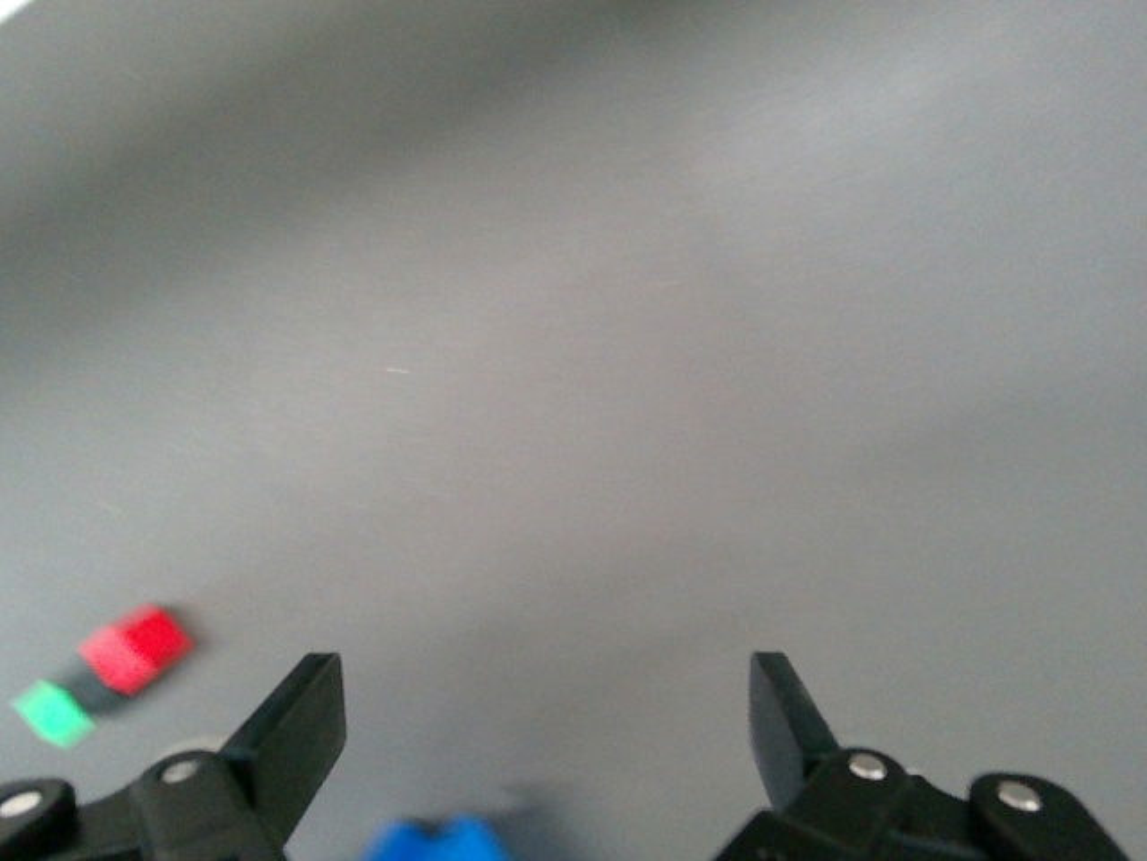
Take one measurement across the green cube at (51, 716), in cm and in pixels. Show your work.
Actual span ≈ 3.4 cm
Endpoints: (36, 732), (70, 698)
Span in the image = √((70 - 36)² + (732 - 698)²) = 48 px
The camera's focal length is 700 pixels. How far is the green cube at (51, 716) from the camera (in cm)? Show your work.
Depth = focal length · actual span / span in the image = 700 · 3.4 / 48 = 49.6 cm
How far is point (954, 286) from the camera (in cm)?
38.4
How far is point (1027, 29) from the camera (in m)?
0.359
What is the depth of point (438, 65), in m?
0.399
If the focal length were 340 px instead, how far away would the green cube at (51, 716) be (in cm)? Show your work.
Depth = focal length · actual span / span in the image = 340 · 3.4 / 48 = 24.1 cm
